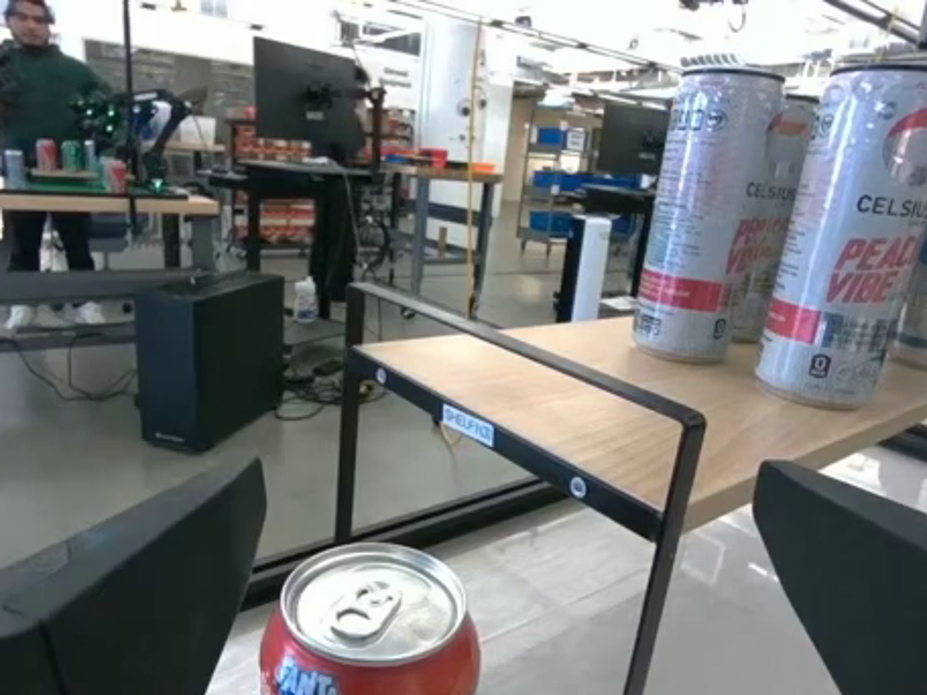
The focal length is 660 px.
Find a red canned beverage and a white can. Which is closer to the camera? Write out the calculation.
Red canned beverage: at (368, 661), depth ~ 16.9 cm
White can: at (887, 112), depth ~ 29.0 cm
Comparison: 16.9 < 29.0
Closer to the camera: red canned beverage
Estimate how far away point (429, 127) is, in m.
5.109
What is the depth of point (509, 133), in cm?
524.6
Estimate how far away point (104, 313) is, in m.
2.847
